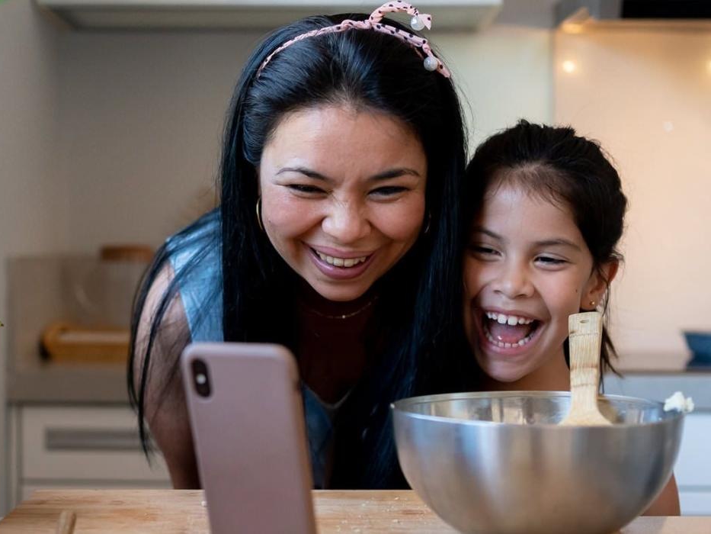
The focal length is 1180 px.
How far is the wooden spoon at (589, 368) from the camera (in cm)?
84.2
